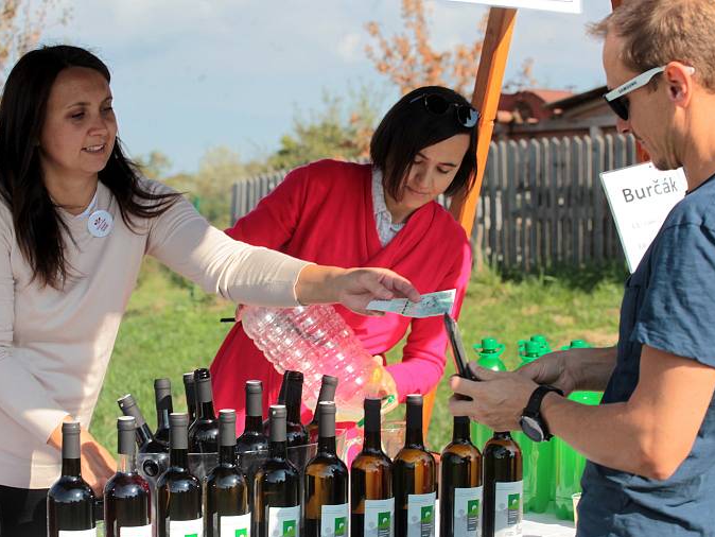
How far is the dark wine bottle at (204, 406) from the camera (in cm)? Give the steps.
Edge pixels: (203, 368), (203, 453)
Physical span ≈ 17.4 cm
Span in pixels = 453 - 368 = 85 px
Focal length ≈ 1020 px
Depth = focal length · physical span / span in pixels = 1020 · 17.4 / 85 = 208.8 cm
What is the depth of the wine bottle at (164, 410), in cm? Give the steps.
Edge pixels: (165, 378), (166, 451)
Physical span ≈ 15.1 cm
Span in pixels = √((166 - 165)² + (451 - 378)²) = 73 px
Depth = focal length · physical span / span in pixels = 1020 · 15.1 / 73 = 211.0 cm
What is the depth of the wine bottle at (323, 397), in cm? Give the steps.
Edge pixels: (331, 376), (313, 442)
Physical span ≈ 13.7 cm
Span in pixels = √((331 - 313)² + (442 - 376)²) = 68 px
Depth = focal length · physical span / span in pixels = 1020 · 13.7 / 68 = 205.5 cm
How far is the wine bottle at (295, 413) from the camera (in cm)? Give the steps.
Edge pixels: (292, 371), (299, 446)
Physical span ≈ 15.4 cm
Span in pixels = √((299 - 292)² + (446 - 371)²) = 75 px
Depth = focal length · physical span / span in pixels = 1020 · 15.4 / 75 = 209.4 cm
